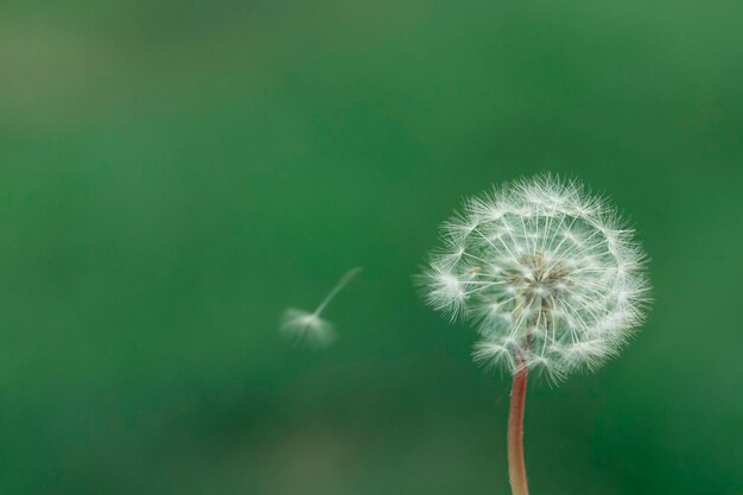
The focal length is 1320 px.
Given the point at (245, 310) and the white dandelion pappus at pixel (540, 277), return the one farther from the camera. It would be the point at (245, 310).
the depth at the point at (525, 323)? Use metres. Somewhere near 0.215 m.
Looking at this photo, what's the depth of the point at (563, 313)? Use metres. 0.224 m.
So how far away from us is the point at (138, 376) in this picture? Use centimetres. I'd say 32.8 cm.
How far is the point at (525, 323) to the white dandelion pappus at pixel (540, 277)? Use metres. It's about 0.011 m.
